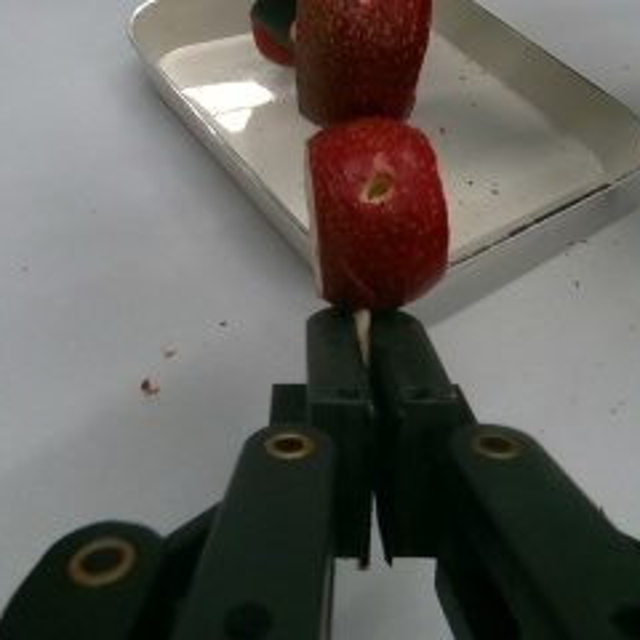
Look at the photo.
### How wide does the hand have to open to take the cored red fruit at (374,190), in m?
approximately 0.020 metres

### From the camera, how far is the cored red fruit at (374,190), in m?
approximately 0.087 metres

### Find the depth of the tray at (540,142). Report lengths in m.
approximately 0.221 metres

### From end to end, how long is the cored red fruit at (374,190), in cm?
approximately 3.0 centimetres

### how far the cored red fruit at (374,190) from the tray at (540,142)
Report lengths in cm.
approximately 16.5 centimetres

